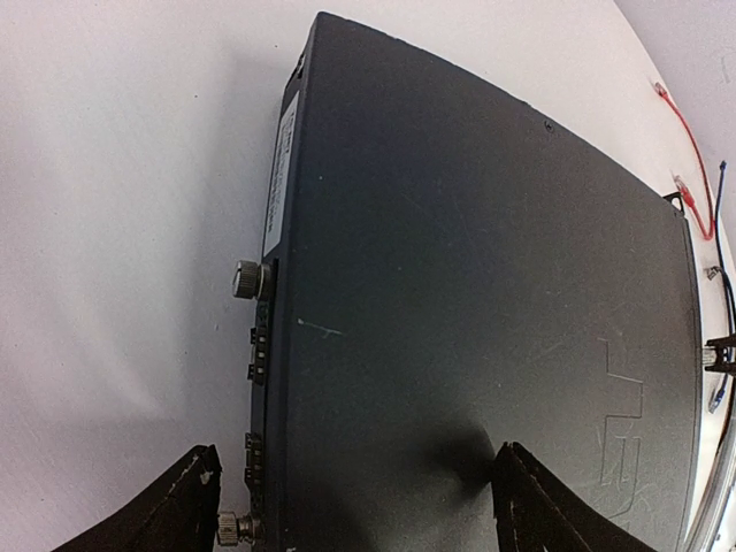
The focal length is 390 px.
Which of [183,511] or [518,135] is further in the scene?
[518,135]

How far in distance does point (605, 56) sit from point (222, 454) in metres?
0.47

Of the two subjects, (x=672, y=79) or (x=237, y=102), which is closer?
(x=237, y=102)

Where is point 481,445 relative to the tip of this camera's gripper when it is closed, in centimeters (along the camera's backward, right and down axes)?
(-0.2, 3.4, -0.5)

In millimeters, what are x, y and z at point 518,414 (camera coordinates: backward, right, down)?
(-103, 47, 42)

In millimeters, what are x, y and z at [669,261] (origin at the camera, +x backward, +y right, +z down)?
(-182, 187, -5)

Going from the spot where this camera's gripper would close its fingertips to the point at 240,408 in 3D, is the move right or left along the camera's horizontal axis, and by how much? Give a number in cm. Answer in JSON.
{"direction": "left", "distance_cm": 3.6}

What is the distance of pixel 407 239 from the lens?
0.319 ft

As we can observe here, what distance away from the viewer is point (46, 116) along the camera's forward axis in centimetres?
9.8

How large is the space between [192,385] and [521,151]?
134 millimetres

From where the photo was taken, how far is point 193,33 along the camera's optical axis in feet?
0.42

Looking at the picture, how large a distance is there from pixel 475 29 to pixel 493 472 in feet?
0.79

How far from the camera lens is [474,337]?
0.10 metres

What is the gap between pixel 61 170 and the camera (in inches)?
3.91

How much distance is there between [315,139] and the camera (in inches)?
3.65

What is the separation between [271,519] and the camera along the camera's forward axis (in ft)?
0.24

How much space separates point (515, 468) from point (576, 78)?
1.009ft

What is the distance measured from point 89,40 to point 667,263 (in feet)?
1.00

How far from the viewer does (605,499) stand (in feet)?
0.39

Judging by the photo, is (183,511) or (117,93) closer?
(183,511)

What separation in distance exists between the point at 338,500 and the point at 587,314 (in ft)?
0.35

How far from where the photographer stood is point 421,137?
10.7cm

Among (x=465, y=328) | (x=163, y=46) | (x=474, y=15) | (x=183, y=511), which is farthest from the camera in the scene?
(x=474, y=15)

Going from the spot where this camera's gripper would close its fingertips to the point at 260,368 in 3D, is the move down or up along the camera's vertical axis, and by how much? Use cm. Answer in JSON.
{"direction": "up", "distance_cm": 2.7}

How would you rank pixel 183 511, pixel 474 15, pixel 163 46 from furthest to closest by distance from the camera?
pixel 474 15, pixel 163 46, pixel 183 511

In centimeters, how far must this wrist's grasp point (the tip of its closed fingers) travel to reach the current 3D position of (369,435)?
1.9

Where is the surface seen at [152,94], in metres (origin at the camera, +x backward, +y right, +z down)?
(-0.117, -0.073, -0.062)
